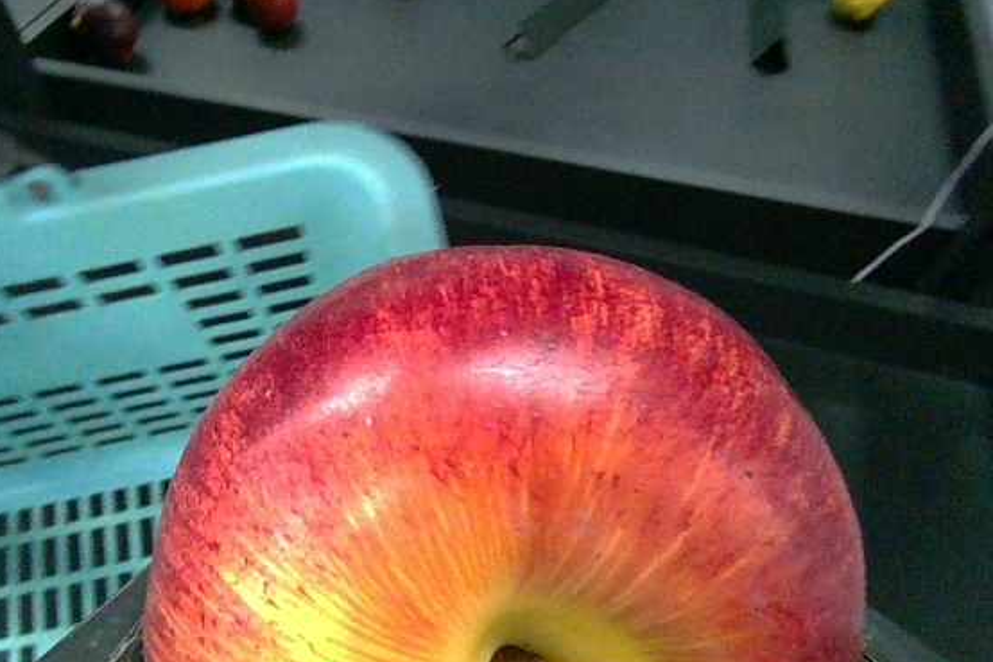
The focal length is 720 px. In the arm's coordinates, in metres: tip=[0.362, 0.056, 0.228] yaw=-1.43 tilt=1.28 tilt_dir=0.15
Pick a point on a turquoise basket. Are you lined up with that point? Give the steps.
Turquoise basket: pixel (51, 322)
Spot straight below the gripper: (475, 561)
Error right in the picture ≈ -0.157 m
Error up in the picture ≈ 0.165 m
Picture right, in the arm's axes = (cos(yaw), sin(yaw)) = (cos(-1.43), sin(-1.43)) = (0.140, -0.990)
Picture up, in the arm's axes = (-sin(yaw), cos(yaw)) = (0.990, 0.140)
Move = error right × picture right + error up × picture up = -0.157 × (0.140, -0.990) + 0.165 × (0.990, 0.140) = (0.141, 0.179) m
Target = tip + move = (0.362, 0.056) + (0.141, 0.179) = (0.503, 0.235) m
Distance to move = √(0.141² + 0.179²) = 0.228 m
Lined up (within 0.02 m)? 0.228 ≥ 0.02, so no
